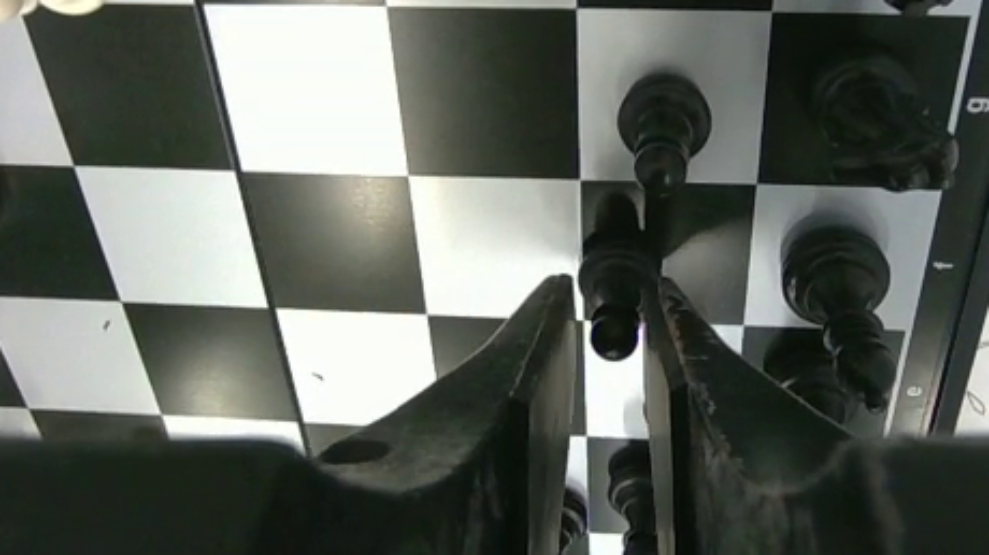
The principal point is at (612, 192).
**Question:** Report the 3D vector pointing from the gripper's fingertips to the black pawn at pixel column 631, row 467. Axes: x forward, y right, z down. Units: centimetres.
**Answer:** [3.5, 0.6, 4.1]

